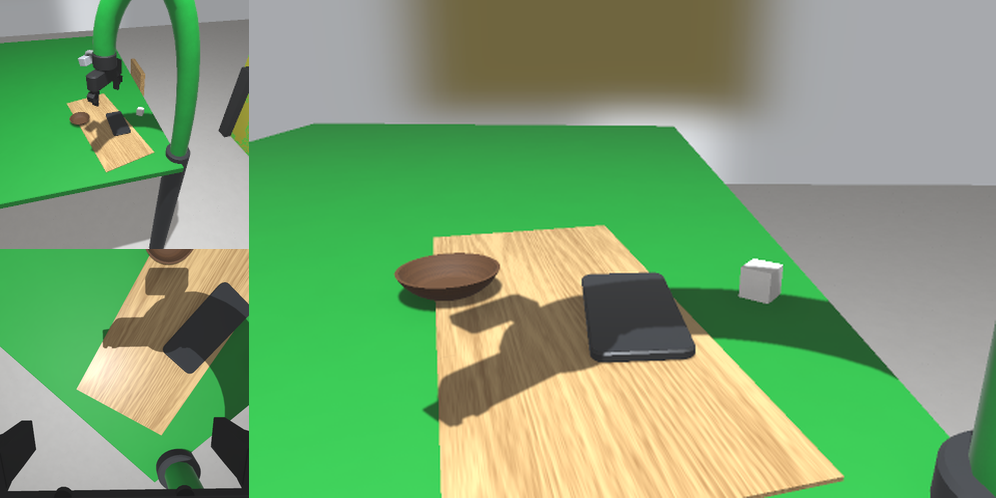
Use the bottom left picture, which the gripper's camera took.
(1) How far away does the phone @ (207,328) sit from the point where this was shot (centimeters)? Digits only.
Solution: 32.2
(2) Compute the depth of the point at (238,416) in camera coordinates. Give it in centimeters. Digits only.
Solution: 132.2
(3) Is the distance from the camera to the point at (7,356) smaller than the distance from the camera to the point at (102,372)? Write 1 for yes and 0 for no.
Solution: 0
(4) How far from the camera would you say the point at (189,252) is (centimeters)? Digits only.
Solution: 28.4
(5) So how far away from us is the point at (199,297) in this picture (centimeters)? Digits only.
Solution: 31.8
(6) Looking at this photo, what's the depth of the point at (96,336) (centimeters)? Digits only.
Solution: 33.2
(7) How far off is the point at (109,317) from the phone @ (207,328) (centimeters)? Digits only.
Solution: 17.9
